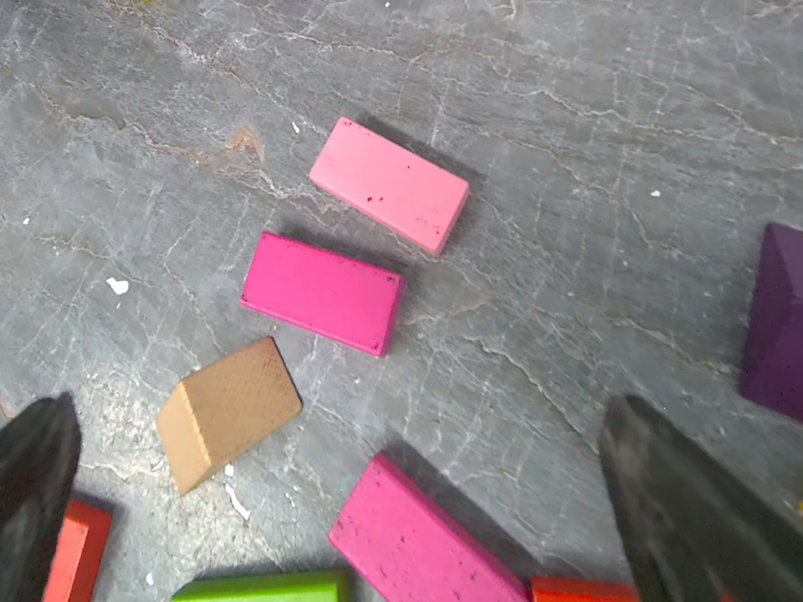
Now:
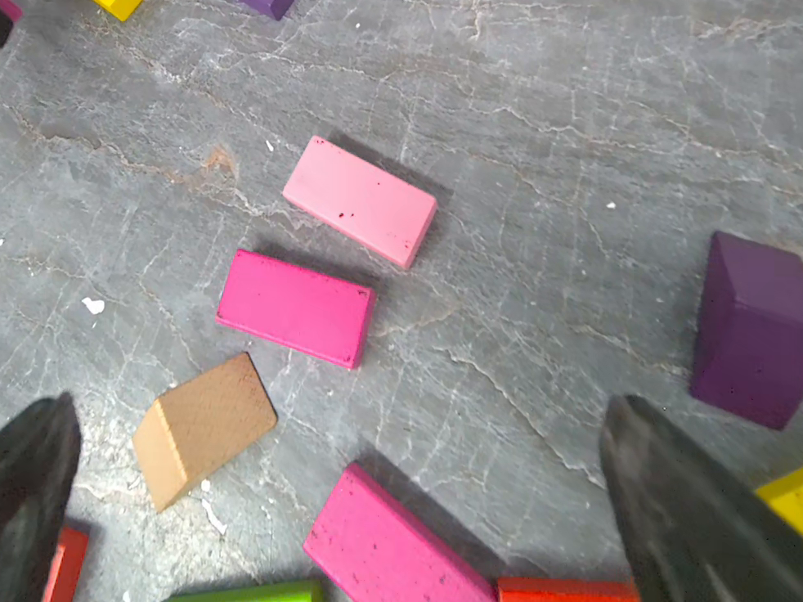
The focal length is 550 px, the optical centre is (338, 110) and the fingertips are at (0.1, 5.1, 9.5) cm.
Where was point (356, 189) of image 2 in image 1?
[385, 173]
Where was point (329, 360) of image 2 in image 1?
[356, 347]
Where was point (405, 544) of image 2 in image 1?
[434, 538]
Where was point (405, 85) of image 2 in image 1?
[437, 66]
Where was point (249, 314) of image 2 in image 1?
[275, 298]
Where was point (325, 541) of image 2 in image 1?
[351, 531]
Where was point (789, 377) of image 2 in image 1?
out of view
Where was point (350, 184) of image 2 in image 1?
[379, 167]
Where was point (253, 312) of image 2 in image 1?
[278, 297]
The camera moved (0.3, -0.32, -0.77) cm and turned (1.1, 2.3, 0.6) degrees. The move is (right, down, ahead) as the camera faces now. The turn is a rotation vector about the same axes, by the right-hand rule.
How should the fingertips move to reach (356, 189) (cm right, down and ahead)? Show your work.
In image 1: (385, 173)
Lens distortion: small
Corrected for the turn = (385, 173) rotated by (-1.1, -2.3, -0.6) degrees = (364, 183)
Parallax in x = 364 - 356 = 8 px, too small to triangulate
Depth ≈ 23.2 cm
Right of the camera ≈ 0.7 cm
Down from the camera ≈ 3.1 cm
From the fingertips = (right, down, depth) - fingertips = (0.7, 3.1, 23.2) - (0.1, 5.1, 9.5) = (0.6, -2.0, 13.7) cm
Between the fingers? no
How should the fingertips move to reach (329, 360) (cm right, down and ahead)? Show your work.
In image 1: (356, 347)
Lens distortion: small
Corrected for the turn = (356, 347) rotated by (-1.1, -2.3, -0.6) degrees = (337, 359)
Parallax in x = 337 - 329 = 8 px, too small to triangulate
Depth ≈ 21.0 cm
Right of the camera ≈ -0.3 cm
Down from the camera ≈ 8.9 cm
From the fingertips = (right, down, depth) - fingertips = (-0.3, 8.9, 21.0) - (0.1, 5.1, 9.5) = (-0.4, 3.8, 11.5) cm
Between the fingers? no
